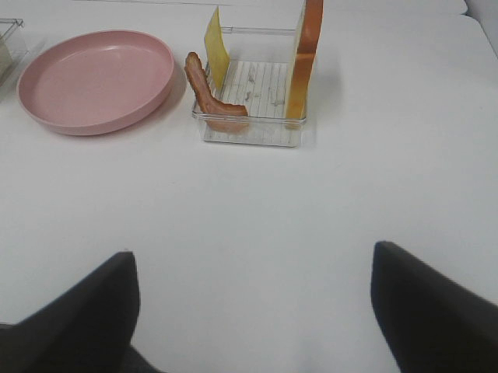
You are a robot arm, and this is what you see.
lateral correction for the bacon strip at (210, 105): Left
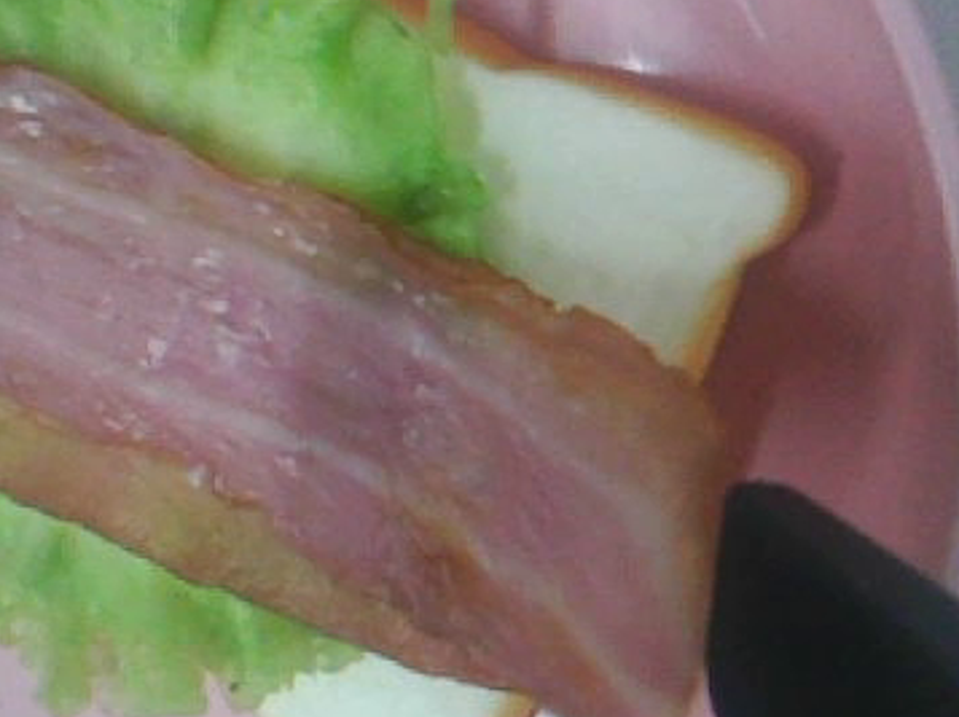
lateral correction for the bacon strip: Left
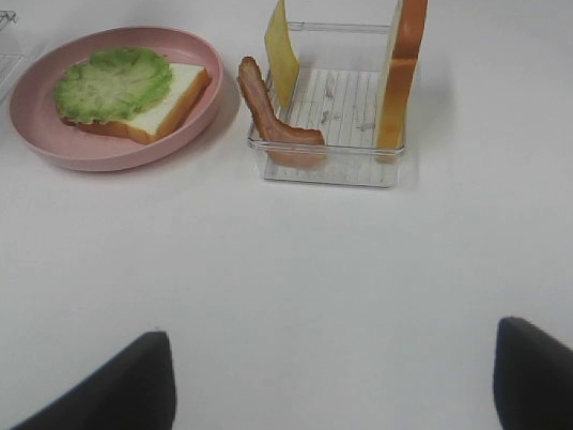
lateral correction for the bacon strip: Left
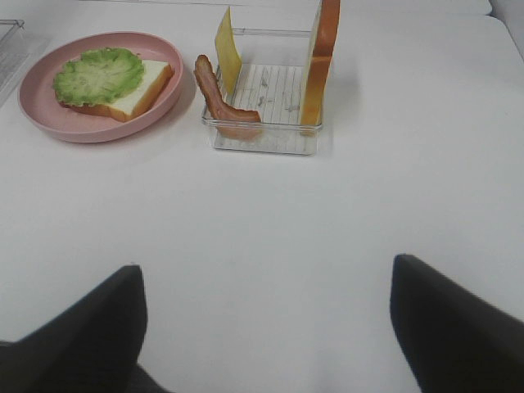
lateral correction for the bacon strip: Left
